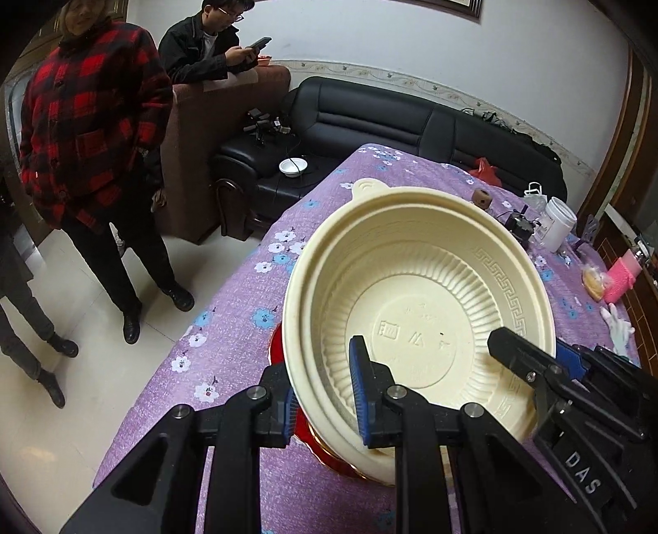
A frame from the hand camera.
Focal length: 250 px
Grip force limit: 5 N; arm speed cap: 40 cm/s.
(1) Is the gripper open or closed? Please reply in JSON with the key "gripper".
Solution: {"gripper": "open"}
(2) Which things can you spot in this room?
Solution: There is a cream plastic basin, a purple floral tablecloth, a black sofa, a white container, a pink bottle, black gripper jaws and some people.
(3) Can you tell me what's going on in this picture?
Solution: Black gripper jaws are positioned at a cream plastic basin on a table with a purple floral cloth, while people stand nearby in a room with a black sofa.
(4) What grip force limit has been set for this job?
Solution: 5 N
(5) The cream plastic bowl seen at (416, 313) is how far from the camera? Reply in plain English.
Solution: In camera coordinates, the cream plastic bowl seen at (416, 313) has a depth of 14.6 cm.
